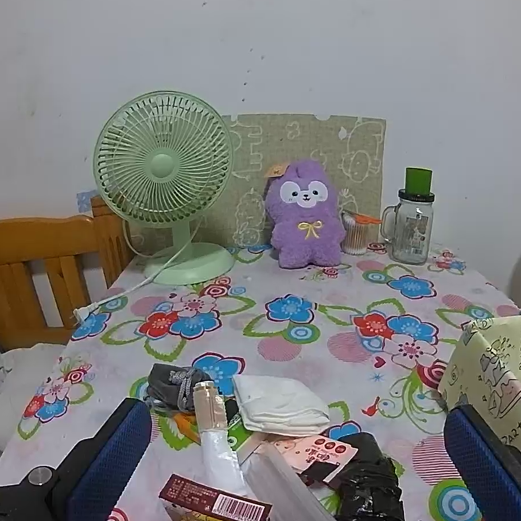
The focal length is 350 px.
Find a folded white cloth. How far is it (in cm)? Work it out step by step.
Location: (281, 405)
Edge pixels: (237, 402), (328, 409)
Size in pixels = √((328 − 237)² + (409 − 402)²) = 91 px
Actual size ≈ 7.8 cm
Distance = focal length × actual size / size in pixels = 350 × 7.8 / 91 = 30.0 cm
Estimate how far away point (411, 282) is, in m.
0.598
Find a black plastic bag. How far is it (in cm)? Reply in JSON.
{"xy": [370, 497], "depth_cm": 21.4}
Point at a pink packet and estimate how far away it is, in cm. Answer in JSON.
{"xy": [321, 454], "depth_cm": 25.4}
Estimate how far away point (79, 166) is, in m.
0.623
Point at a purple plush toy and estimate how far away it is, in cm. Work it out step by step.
Location: (304, 216)
Edge pixels: (270, 219), (339, 210)
Size in pixels = √((339 − 270)² + (219 − 210)²) = 70 px
Actual size ≈ 13.1 cm
Distance = focal length × actual size / size in pixels = 350 × 13.1 / 70 = 65.5 cm
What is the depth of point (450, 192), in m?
0.760
